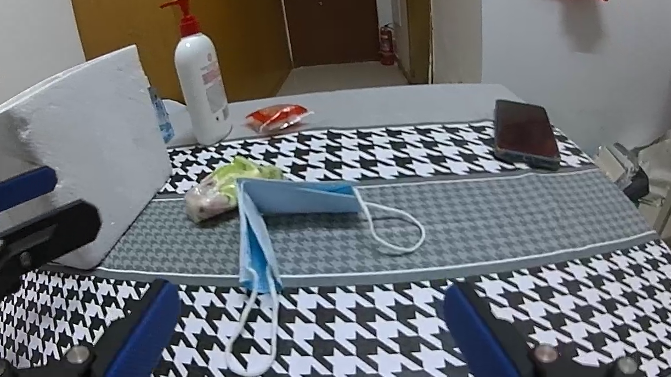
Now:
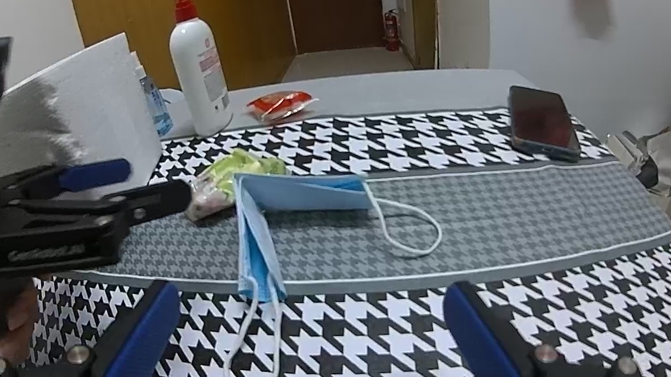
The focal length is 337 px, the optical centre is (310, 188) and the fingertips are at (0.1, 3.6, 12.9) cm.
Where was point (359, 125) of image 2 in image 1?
[351, 136]
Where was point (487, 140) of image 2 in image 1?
[471, 150]
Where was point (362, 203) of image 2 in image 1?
[353, 206]
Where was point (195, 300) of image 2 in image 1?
[199, 292]
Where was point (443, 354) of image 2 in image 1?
[424, 338]
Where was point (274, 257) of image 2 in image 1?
[272, 254]
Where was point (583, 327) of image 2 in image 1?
[557, 318]
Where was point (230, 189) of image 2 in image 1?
[231, 193]
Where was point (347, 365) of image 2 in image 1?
[338, 348]
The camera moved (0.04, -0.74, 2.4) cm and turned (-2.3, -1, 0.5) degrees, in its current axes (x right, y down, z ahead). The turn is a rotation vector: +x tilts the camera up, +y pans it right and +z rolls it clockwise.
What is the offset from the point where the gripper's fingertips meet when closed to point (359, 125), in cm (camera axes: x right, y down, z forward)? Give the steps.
In image 1: (351, 136)
Lens distortion: small
Without the rotation = (351, 136) rotated by (2.3, 1, -0.5) degrees = (357, 122)
Shift in y = 122 - 125 = -3 px, too small to triangulate
Depth by eye ~ 36.9 cm
Right of the camera ~ 5.4 cm
Down from the camera ~ -7.1 cm
From the fingertips = (right, down, depth) - fingertips = (5.4, -7.1, 36.9) - (0.1, 3.6, 12.9) = (5.3, -10.7, 24.0) cm
Between the fingers? no
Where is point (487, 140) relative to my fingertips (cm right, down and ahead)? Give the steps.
In image 1: (471, 150)
Lens distortion: too large to triangulate
Depth by eye ~ 30.6 cm
Right of the camera ~ 18.0 cm
Down from the camera ~ -5.0 cm
From the fingertips = (right, down, depth) - fingertips = (18.0, -5.0, 30.6) - (0.1, 3.6, 12.9) = (17.9, -8.6, 17.7) cm
Between the fingers? no
